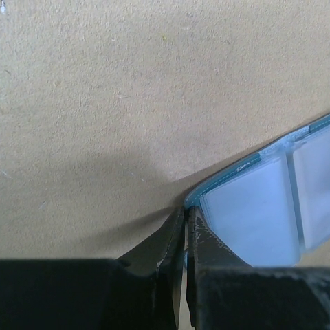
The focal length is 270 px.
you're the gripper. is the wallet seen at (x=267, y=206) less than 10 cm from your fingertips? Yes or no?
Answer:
yes
